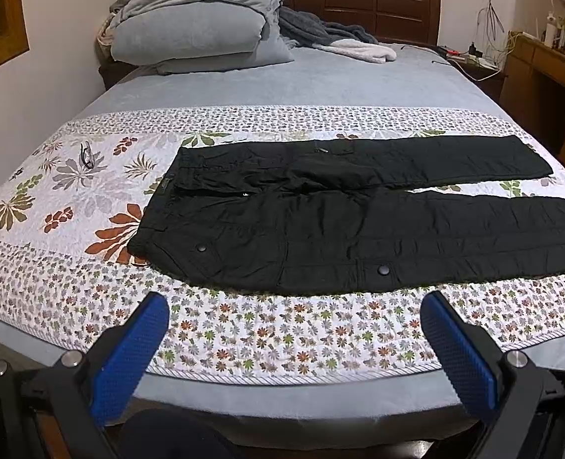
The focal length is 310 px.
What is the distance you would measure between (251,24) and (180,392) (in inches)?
50.26

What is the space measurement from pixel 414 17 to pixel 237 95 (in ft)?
5.124

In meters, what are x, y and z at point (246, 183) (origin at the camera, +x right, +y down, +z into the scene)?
(-0.073, -0.092, 0.613)

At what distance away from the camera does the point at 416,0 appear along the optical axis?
152.4 cm

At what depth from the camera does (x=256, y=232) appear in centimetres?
50.2

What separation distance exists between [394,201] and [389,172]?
0.324ft

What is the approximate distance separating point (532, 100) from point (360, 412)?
2549 millimetres

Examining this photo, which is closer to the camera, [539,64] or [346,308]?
[346,308]

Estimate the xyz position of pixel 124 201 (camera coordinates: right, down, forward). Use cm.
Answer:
(-33.1, -5.4, 58.4)

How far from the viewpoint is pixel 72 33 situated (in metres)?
1.230

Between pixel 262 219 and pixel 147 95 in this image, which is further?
pixel 147 95

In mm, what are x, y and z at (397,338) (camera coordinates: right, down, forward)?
(150, 146, 371)

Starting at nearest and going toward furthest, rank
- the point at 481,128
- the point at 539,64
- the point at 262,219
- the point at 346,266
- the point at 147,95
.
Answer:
1. the point at 346,266
2. the point at 262,219
3. the point at 481,128
4. the point at 147,95
5. the point at 539,64

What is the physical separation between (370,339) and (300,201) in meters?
0.284

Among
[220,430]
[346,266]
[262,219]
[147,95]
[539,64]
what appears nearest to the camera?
[220,430]

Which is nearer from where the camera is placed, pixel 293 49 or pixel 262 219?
pixel 262 219

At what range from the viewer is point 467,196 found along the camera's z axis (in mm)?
552

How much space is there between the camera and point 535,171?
61.2cm

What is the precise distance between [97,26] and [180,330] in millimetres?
2164

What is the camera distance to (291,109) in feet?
3.014

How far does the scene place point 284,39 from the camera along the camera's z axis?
1392mm

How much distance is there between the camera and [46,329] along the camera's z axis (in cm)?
36.5

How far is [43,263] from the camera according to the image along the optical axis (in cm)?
43.6
